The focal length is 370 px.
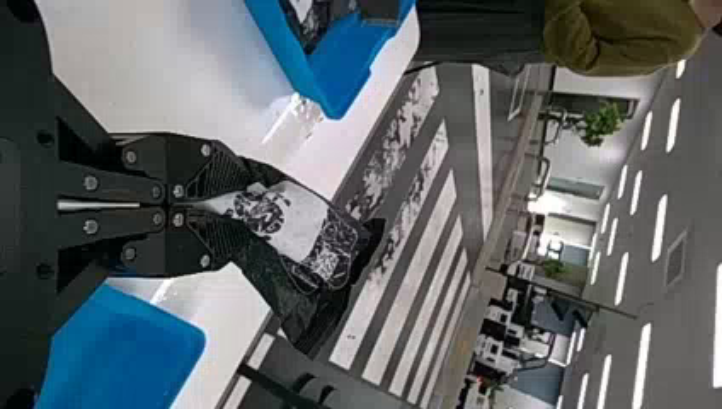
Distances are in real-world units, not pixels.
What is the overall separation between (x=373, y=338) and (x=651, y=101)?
26.915 ft

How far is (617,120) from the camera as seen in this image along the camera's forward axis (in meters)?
7.819

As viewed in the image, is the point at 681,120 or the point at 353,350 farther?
the point at 681,120

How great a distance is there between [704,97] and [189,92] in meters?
7.999

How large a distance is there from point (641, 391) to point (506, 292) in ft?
12.978

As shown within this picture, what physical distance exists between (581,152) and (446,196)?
6454 millimetres

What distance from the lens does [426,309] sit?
14.342ft

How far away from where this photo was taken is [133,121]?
35.4 centimetres

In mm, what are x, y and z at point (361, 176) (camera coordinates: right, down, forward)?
(-31, -165, 2313)

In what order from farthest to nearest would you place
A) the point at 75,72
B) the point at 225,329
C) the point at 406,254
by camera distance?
the point at 406,254 > the point at 225,329 > the point at 75,72

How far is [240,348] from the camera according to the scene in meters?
0.555

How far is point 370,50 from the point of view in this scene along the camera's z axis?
0.571 metres

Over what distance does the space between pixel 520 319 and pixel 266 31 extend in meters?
10.327

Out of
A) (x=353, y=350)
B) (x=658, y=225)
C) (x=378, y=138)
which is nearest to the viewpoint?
(x=378, y=138)

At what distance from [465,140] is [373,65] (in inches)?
143.80

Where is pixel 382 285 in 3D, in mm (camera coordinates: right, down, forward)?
(126, 672, 3010)

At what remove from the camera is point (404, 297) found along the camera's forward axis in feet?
11.719

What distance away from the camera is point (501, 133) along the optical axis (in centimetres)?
578.6

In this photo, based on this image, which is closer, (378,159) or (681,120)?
(378,159)

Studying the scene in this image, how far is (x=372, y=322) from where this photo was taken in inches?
119.11

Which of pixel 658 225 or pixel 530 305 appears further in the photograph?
pixel 530 305

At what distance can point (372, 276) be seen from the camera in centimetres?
281.5

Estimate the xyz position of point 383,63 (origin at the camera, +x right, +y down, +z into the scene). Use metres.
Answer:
(0.035, -0.280, 0.745)
